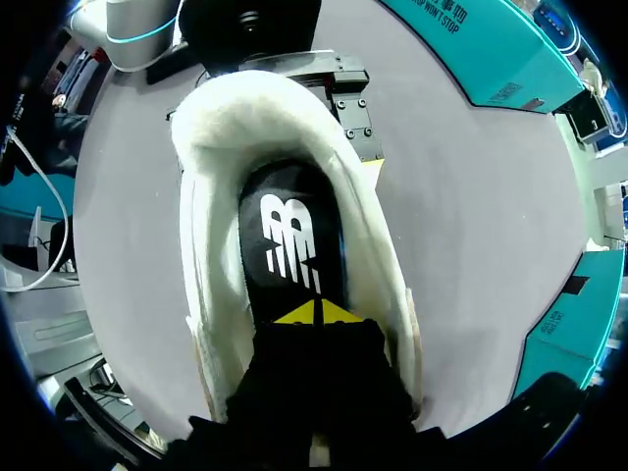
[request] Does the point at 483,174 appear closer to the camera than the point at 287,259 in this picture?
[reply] No.
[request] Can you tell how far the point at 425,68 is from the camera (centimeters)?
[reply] ~17 centimeters.
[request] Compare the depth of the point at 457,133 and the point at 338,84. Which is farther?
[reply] The point at 457,133.
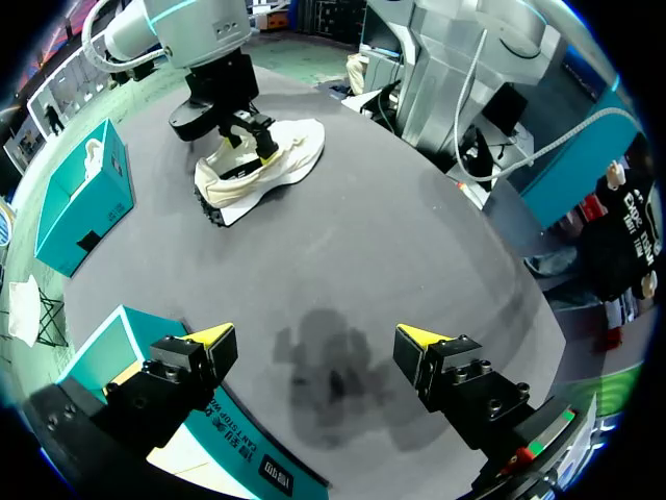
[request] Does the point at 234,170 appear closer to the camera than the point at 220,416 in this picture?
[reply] No.
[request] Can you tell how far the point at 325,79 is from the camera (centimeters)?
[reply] ~190 centimeters.
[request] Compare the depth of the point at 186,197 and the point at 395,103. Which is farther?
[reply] The point at 395,103.
